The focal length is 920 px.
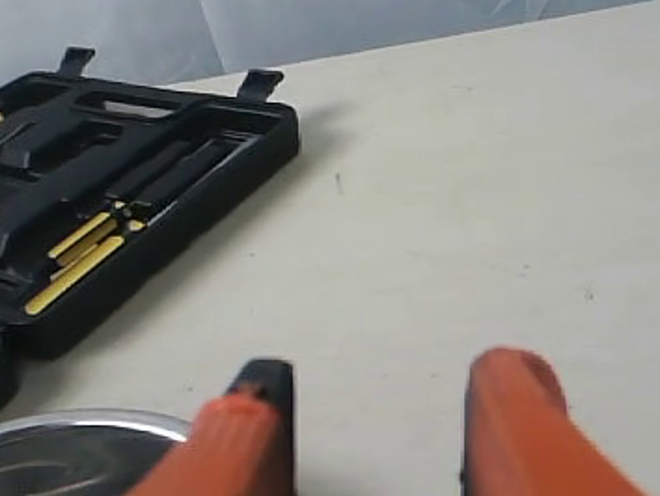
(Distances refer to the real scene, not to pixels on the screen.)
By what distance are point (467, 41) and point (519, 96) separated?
98 mm

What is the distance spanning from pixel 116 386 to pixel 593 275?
0.748 feet

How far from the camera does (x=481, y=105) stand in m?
0.577

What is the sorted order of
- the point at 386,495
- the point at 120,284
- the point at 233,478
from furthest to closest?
the point at 120,284 > the point at 386,495 > the point at 233,478

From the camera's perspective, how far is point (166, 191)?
533 millimetres

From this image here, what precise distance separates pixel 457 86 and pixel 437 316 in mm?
228

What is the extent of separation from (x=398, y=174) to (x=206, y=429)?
447mm

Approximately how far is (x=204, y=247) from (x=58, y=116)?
0.167m

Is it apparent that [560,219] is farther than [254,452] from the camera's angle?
Yes

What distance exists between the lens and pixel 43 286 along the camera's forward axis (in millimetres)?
485

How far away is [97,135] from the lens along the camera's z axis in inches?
23.69

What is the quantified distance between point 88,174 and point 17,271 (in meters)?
0.079

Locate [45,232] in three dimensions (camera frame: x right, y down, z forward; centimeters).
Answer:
(-15.4, -0.9, 51.3)

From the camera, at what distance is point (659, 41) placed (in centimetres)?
59.3

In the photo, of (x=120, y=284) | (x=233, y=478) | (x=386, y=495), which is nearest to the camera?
(x=233, y=478)

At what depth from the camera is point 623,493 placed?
85mm

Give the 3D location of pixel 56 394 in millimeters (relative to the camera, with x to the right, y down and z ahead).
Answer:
(-127, 67, 447)

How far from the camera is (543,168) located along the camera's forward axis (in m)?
0.505

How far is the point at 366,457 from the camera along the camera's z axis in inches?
14.65

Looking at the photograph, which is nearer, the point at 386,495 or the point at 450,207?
the point at 386,495

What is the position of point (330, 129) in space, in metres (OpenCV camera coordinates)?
(0.001, -0.077, 0.597)

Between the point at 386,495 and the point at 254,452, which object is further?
the point at 386,495

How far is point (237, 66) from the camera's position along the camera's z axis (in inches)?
29.62
